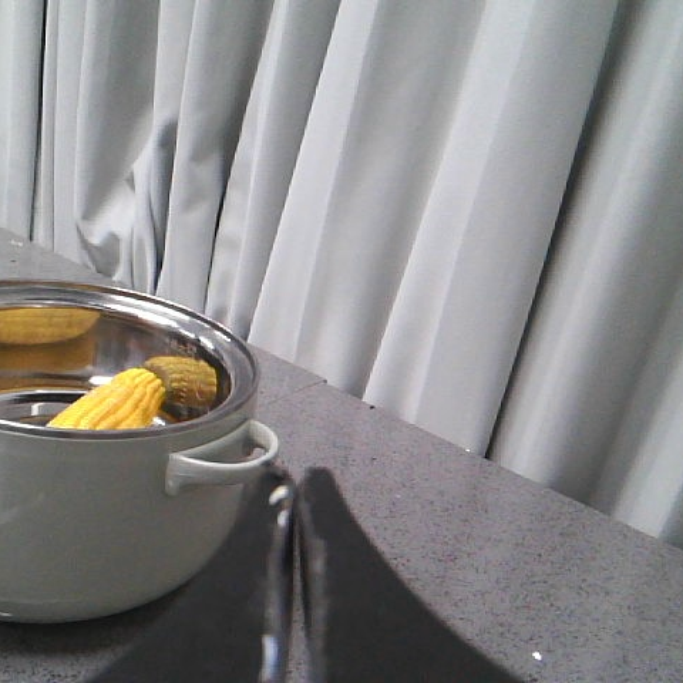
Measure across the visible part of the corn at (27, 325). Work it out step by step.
Actual size ≈ 2.7 cm
Opposite edges: (27, 308), (27, 343)
Apparent size = 343 − 308 = 35 px
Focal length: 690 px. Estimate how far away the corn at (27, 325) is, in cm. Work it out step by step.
Distance = focal length × actual size / apparent size = 690 × 2.7 / 35 = 53.2 cm
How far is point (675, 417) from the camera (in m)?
0.643
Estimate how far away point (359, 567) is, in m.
0.081
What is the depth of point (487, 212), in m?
0.674
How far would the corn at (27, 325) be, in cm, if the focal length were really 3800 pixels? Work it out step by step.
Distance = focal length × actual size / apparent size = 3800 × 2.7 / 35 = 293.1 cm
